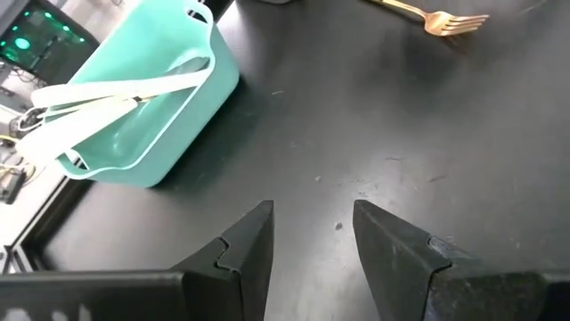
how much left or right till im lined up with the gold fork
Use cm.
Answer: 13.2 centimeters right
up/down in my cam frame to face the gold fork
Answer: up
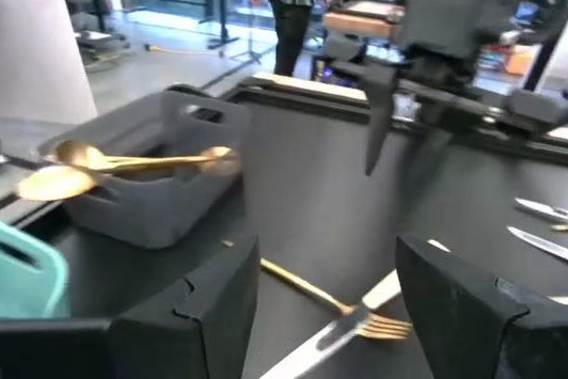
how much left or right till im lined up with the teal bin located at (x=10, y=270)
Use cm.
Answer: 20.7 centimeters left
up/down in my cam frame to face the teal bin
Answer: down
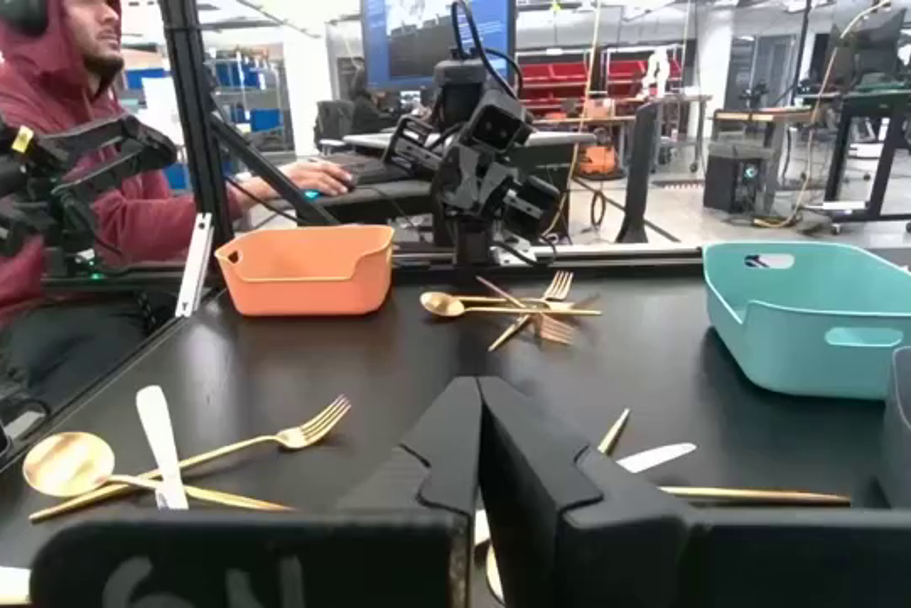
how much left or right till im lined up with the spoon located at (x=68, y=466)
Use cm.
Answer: 26.7 centimeters left
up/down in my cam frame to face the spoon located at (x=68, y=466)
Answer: down
